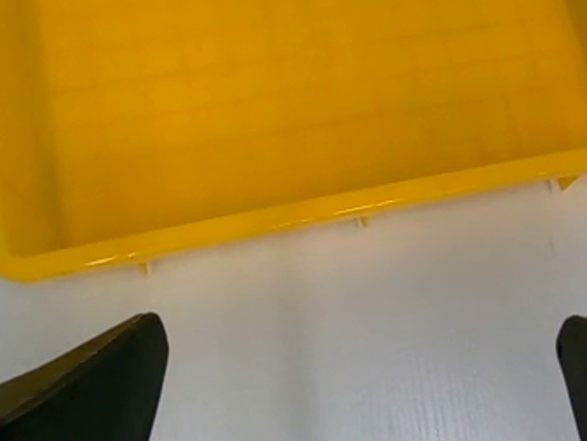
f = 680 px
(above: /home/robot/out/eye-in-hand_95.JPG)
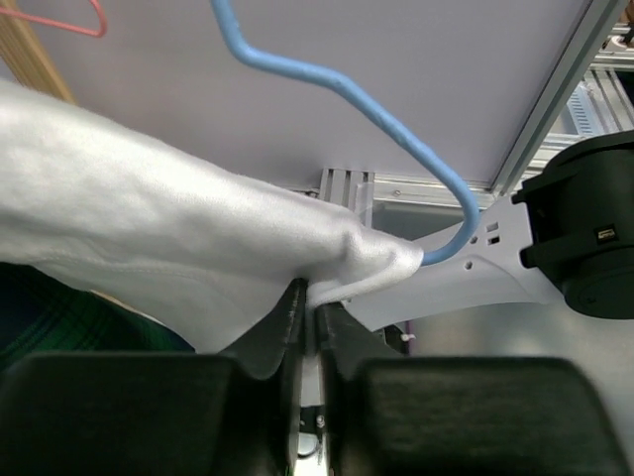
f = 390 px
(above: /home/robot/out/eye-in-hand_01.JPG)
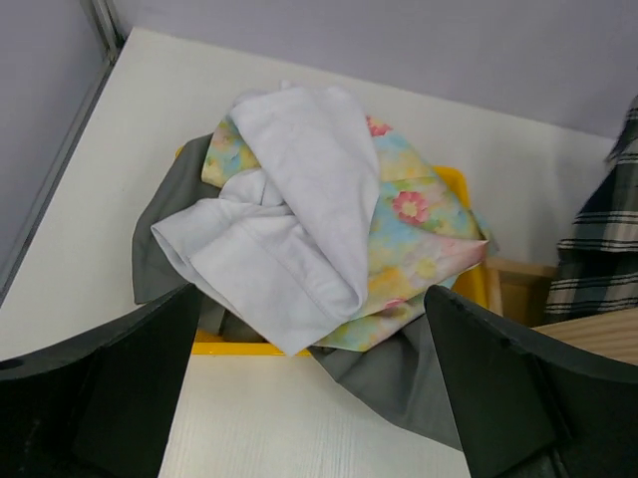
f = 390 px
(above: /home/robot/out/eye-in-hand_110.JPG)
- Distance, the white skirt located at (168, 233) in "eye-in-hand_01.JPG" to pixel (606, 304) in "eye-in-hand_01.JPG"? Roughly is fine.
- Somewhere around 23 cm.
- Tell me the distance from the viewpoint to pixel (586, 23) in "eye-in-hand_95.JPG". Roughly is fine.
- Close to 41 cm.
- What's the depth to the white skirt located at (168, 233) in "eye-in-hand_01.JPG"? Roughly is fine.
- Maybe 14 cm.
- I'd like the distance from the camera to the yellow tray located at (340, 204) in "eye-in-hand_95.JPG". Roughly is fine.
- Approximately 34 cm.
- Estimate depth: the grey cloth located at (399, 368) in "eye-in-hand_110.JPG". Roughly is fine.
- About 39 cm from the camera.
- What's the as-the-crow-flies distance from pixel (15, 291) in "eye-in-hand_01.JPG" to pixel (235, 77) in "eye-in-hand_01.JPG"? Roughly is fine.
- They're about 42 cm apart.
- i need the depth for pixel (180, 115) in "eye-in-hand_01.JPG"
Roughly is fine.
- Somewhere near 59 cm.
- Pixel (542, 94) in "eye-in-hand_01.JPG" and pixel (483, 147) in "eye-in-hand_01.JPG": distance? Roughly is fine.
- Around 11 cm, point to point.
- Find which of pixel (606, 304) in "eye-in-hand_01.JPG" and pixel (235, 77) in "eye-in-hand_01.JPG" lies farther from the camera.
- Pixel (235, 77) in "eye-in-hand_01.JPG" is the more distant one.
